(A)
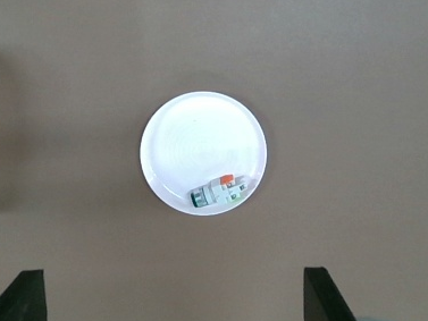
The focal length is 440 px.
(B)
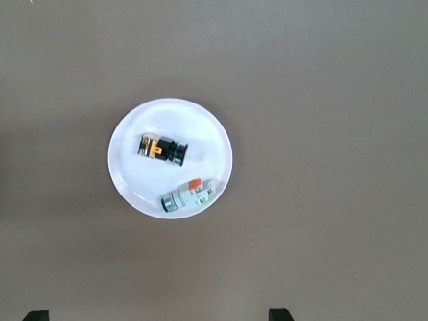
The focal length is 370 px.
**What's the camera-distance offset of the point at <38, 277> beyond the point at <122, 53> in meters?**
0.082 meters

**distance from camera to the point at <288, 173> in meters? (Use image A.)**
0.668 meters

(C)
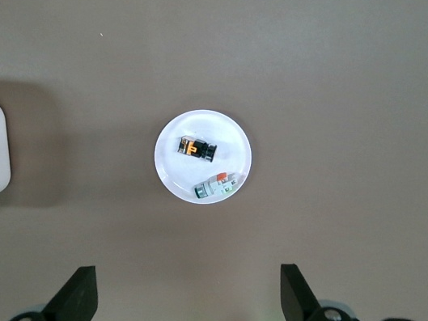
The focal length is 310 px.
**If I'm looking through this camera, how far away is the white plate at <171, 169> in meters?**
0.616 meters

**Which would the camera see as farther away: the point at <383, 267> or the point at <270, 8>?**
The point at <383, 267>

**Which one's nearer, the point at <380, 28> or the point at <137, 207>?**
The point at <380, 28>

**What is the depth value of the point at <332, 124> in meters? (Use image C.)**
0.593 meters

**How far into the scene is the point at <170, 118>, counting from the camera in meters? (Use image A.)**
0.644 meters

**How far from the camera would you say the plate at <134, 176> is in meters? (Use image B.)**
0.564 meters

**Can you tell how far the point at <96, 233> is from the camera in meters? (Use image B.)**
0.589 meters

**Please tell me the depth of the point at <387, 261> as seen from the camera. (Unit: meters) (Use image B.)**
0.633 meters

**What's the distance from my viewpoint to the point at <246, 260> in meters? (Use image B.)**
0.618 meters

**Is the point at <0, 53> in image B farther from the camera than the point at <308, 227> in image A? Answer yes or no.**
No

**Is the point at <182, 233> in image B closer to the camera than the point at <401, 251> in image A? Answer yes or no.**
Yes

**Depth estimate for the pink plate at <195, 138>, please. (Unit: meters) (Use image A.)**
0.652 meters

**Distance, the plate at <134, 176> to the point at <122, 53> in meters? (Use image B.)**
0.181 meters

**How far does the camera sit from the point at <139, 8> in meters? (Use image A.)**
0.613 meters

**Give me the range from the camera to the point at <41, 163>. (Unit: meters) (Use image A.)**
0.665 meters

